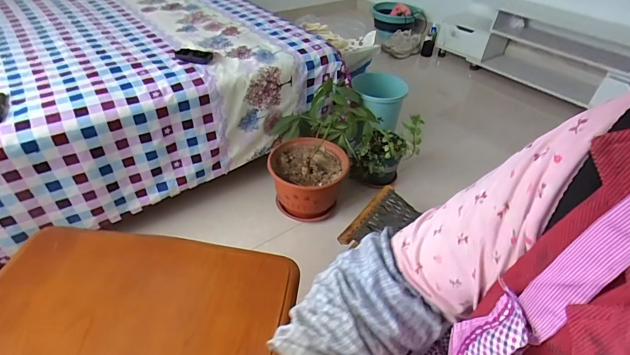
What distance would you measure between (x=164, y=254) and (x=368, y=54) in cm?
116.9

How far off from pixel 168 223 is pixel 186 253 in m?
0.63

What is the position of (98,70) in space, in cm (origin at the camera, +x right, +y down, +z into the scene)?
(-61.5, -30.5, 97.8)

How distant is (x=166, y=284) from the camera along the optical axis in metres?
0.51

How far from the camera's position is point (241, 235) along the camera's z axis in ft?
4.10

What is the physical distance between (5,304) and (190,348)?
262 mm

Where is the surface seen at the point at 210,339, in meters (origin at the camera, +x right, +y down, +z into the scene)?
(-0.135, 0.210, 0.451)

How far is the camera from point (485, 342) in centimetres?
24.7

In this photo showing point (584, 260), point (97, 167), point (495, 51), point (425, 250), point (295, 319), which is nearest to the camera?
point (584, 260)

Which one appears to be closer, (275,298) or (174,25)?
(275,298)

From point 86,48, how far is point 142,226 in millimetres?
585

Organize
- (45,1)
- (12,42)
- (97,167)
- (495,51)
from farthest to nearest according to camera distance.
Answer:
1. (495,51)
2. (45,1)
3. (12,42)
4. (97,167)

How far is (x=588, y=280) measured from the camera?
0.19 metres

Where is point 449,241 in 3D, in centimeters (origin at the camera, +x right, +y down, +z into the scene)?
(11.4, 5.4, 30.2)

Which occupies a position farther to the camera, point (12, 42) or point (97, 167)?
point (12, 42)

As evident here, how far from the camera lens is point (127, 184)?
38.15 inches

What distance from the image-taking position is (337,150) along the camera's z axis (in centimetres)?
118.7

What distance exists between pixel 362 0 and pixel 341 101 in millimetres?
1937

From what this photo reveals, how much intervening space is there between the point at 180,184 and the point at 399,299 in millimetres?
883

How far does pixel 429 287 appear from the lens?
327 millimetres

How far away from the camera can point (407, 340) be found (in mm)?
338

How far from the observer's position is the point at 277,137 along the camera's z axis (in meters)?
1.20

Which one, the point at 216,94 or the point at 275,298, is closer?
the point at 275,298
